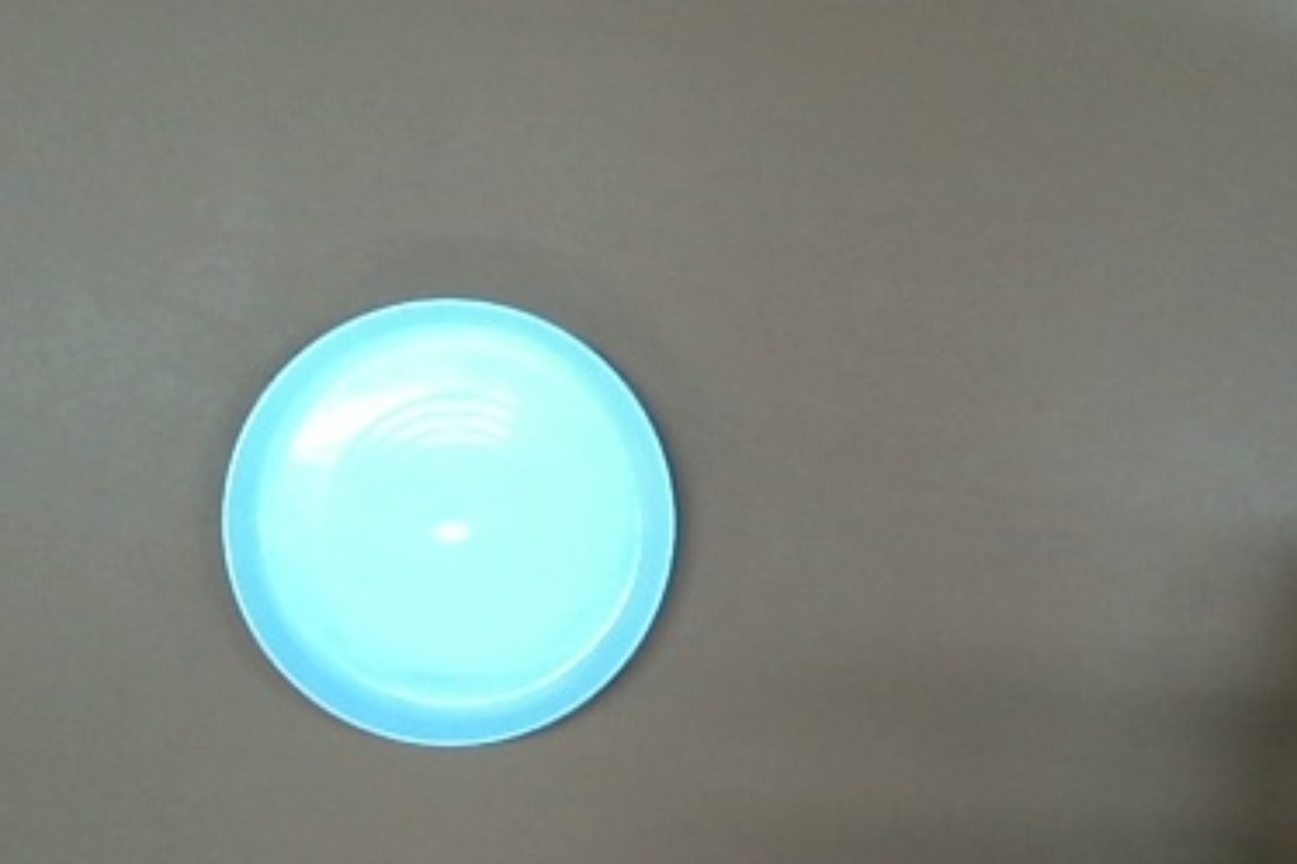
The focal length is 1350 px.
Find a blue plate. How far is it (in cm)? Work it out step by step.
Position in the image: (449, 497)
Opposite edges: (223, 522), (674, 522)
Apparent span = 674 - 223 = 451 px
Actual span ≈ 18.5 cm
Distance = focal length · actual span / apparent span = 1350 · 18.5 / 451 = 55.4 cm
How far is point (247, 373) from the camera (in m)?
0.565
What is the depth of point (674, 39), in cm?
57.6
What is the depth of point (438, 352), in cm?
56.2
